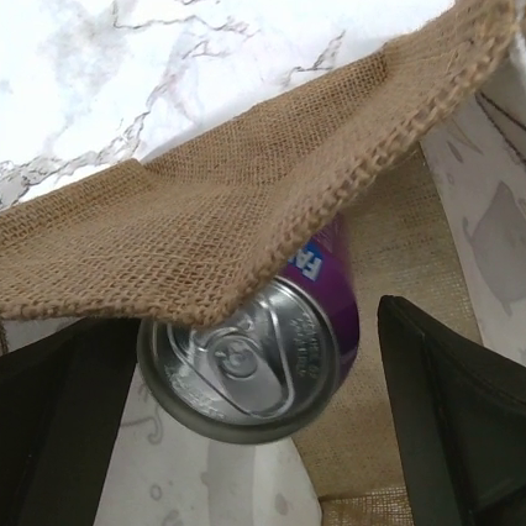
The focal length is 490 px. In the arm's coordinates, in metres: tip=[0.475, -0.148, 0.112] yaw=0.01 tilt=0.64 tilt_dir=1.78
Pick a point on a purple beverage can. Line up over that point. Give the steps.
Purple beverage can: pixel (251, 378)
Where the gripper would land: (258, 306)
Error right in the picture ≈ 0.004 m
Error up in the picture ≈ -0.006 m
Picture right, in the arm's axes = (cos(yaw), sin(yaw)) = (cos(0.01), sin(0.01)) = (1.000, 0.010)
Picture up, in the arm's axes = (-sin(yaw), cos(yaw)) = (-0.010, 1.000)
Move = error right × picture right + error up × picture up = 0.004 × (1.000, 0.010) + (-0.006) × (-0.010, 1.000) = (0.004, -0.006) m
New position = tip + move = (0.475, -0.148) + (0.004, -0.006) = (0.479, -0.154) m
Length of the move = √(0.004² + (-0.006)²) = 0.007 m
Already lined up (within 0.02 m)? 0.007 < 0.02, so yes
